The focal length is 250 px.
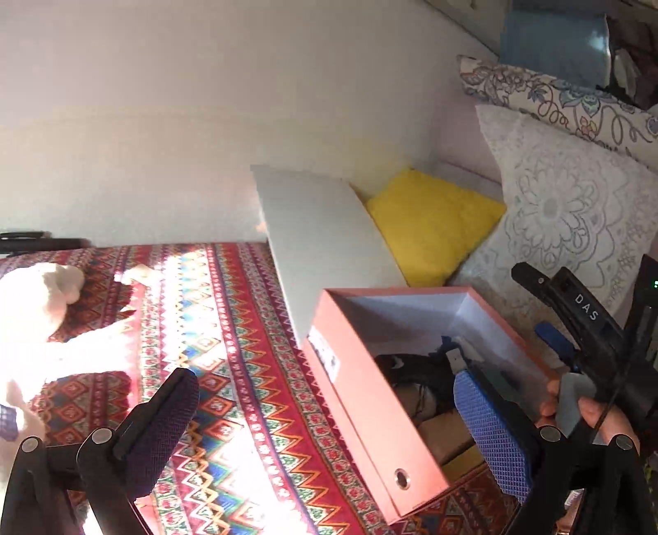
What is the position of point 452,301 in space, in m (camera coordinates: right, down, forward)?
(0.260, 0.059, 0.520)

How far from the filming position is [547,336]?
231 millimetres

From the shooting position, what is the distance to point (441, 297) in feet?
1.626

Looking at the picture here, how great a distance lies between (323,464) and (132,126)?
2.754 ft

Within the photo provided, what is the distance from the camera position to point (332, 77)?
0.667 meters

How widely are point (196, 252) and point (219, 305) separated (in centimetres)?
22.0

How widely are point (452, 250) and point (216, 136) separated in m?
0.705

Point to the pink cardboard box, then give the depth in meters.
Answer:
(362, 411), 0.289 meters

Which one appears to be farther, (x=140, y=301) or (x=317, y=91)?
(x=317, y=91)

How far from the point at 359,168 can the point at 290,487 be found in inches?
34.59

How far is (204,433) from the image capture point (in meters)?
0.276

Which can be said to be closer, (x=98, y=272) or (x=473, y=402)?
(x=473, y=402)

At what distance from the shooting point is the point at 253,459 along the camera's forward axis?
0.874 ft

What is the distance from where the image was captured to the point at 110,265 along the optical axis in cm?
50.6

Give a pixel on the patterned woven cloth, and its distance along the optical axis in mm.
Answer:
(231, 329), 453 mm

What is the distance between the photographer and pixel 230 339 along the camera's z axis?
432 millimetres

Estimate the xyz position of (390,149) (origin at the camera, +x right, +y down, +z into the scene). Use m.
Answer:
(0.224, -0.427, 0.871)

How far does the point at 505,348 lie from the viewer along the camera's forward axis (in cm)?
43.9

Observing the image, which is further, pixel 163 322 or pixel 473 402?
pixel 163 322
